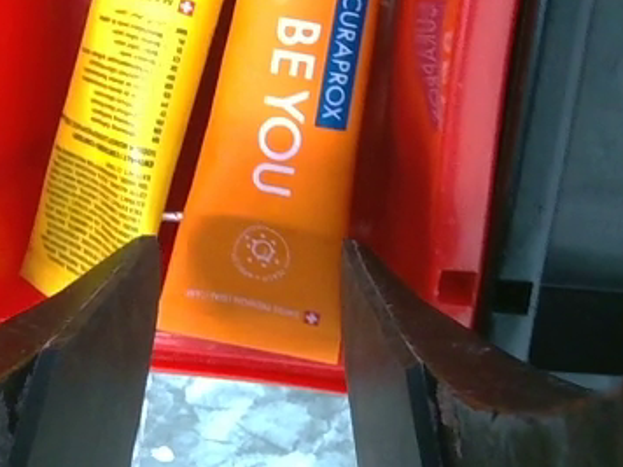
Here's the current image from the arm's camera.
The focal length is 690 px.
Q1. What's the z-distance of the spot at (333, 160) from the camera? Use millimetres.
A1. 158 millimetres

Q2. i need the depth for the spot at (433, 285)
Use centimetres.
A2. 13.2 centimetres

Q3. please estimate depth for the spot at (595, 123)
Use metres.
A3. 0.194 metres

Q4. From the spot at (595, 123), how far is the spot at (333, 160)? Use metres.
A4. 0.084 metres

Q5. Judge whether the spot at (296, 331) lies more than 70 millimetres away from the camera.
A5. yes

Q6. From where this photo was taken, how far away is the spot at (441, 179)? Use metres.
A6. 0.125 metres

